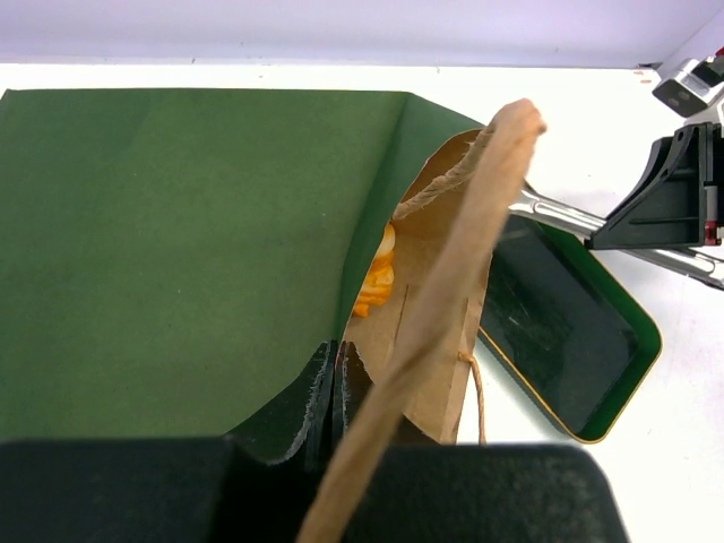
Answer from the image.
Pick the nearer of the point at (428, 34) and the point at (244, 121).
the point at (244, 121)
I need to know: is the point at (381, 476) nearer the camera than the point at (223, 311) is? (yes/no)
yes
What depth would a depth sensor at the camera report for the point at (379, 300)? A rough figure will do.
about 0.27 meters
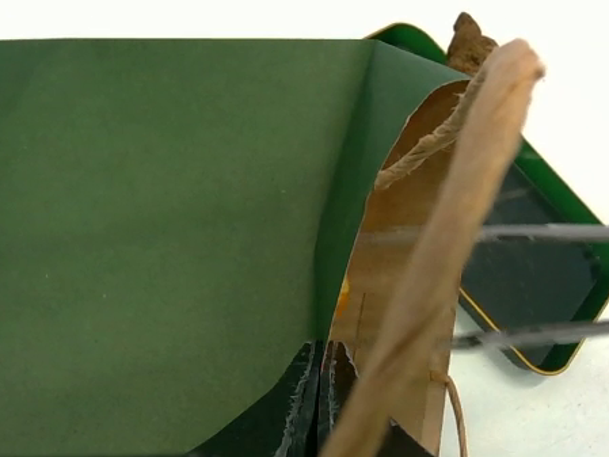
Pick the nearer of the point at (288, 8) and the point at (499, 434).
the point at (499, 434)
I need to know: is the point at (300, 411) nearer the camera than the point at (533, 442) is? (yes/no)
yes
What depth would a depth sensor at the camera report for the point at (577, 289)? A rough figure will do.
about 0.45 meters
